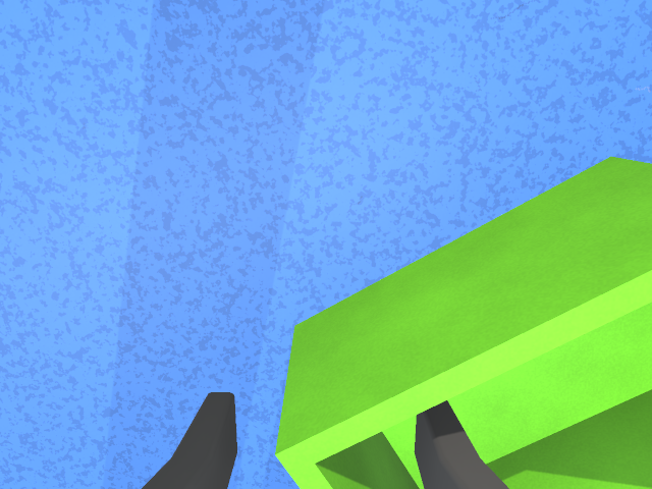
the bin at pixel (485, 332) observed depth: 0.096 metres
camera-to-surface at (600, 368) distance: 0.156 metres
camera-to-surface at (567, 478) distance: 0.146 metres
